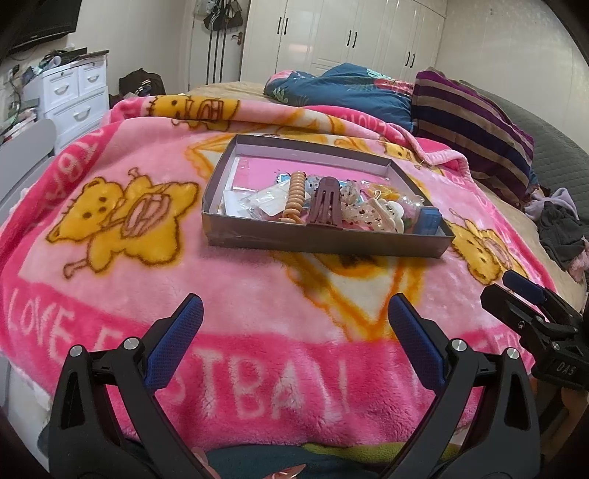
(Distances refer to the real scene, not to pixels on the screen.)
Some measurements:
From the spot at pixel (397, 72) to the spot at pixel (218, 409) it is 320.2 centimetres.
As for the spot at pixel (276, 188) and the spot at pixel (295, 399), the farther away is the spot at pixel (276, 188).
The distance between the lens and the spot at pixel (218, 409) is 11.3 centimetres.
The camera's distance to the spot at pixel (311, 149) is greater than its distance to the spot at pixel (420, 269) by 14.3 centimetres.
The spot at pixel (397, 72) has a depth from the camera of 208.0 centimetres.
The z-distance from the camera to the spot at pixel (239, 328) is 15.9 centimetres.
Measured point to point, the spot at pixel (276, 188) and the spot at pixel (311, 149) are 16.9 centimetres apart.
